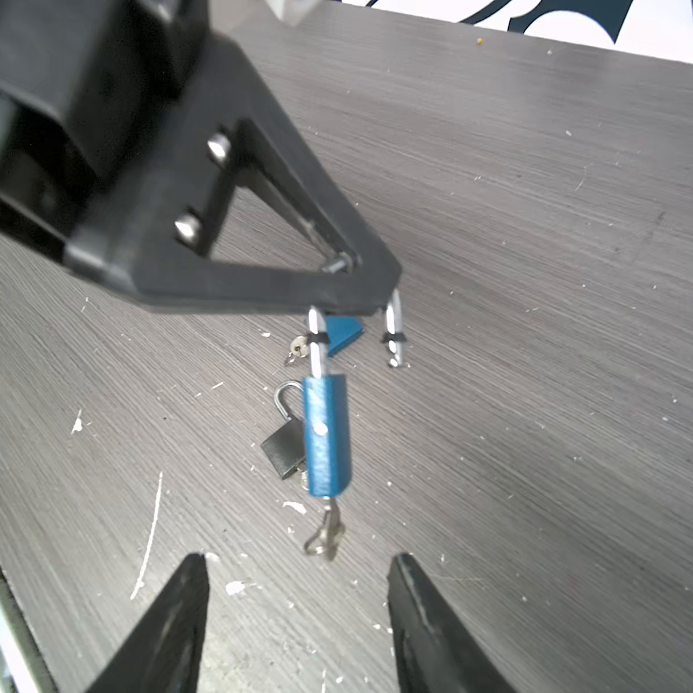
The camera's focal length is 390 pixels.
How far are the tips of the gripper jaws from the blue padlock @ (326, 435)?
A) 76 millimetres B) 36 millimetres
B

